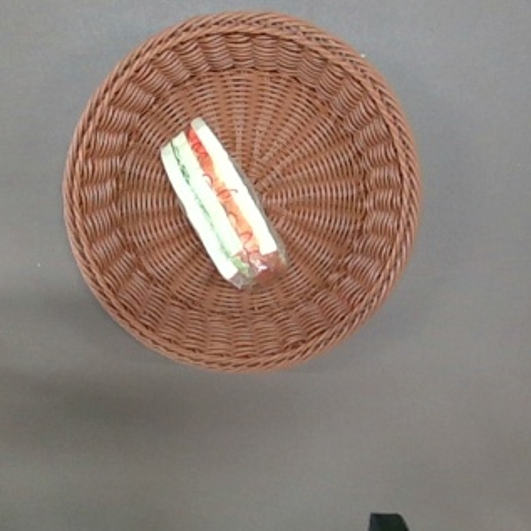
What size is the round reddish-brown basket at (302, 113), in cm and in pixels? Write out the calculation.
Actual size: about 29.2 cm
Edge pixels: (115, 318), (369, 65)
Size in pixels = sqrt((369 - 115)^2 + (318 - 65)^2) = 359 px
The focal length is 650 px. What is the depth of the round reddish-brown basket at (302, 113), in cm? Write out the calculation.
Distance = focal length * actual size / size in pixels = 650 * 29.2 / 359 = 52.9 cm
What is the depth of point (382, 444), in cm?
65.0
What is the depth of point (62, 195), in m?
0.586
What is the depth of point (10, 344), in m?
0.620
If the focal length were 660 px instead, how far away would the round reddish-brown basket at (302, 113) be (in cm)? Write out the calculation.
Distance = focal length * actual size / size in pixels = 660 * 29.2 / 359 = 53.7 cm
